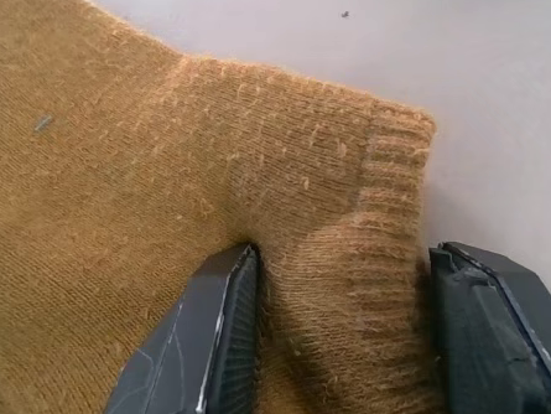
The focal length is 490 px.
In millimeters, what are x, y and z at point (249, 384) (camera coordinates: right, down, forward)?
(-4, 28, 76)

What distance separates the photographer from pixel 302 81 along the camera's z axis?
0.096m

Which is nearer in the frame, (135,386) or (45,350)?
(135,386)

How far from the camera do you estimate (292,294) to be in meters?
0.085

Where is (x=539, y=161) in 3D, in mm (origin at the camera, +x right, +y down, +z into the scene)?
(64, -11, 114)

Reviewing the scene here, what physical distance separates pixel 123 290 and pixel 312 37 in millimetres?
87

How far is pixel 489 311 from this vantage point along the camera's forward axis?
6.6 cm

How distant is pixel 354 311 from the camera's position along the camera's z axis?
0.262 feet

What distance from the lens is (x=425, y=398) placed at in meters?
0.078

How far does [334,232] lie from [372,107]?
0.025 metres

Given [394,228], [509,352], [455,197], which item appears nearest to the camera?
[509,352]

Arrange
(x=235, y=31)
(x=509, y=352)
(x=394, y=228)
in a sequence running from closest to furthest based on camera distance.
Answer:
(x=509, y=352), (x=394, y=228), (x=235, y=31)

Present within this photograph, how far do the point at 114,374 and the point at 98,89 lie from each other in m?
0.063

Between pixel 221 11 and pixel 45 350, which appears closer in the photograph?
pixel 45 350

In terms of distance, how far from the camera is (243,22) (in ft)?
0.468

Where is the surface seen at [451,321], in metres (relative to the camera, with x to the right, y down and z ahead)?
(0.028, 0.018, 0.076)

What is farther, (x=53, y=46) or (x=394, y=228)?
(x=53, y=46)

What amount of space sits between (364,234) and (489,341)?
2.7cm

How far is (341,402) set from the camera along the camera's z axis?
0.255ft

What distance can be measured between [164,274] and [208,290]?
2.2cm

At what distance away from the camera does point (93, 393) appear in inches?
3.30

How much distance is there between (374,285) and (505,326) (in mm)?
23

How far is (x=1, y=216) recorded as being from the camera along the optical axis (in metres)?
0.100
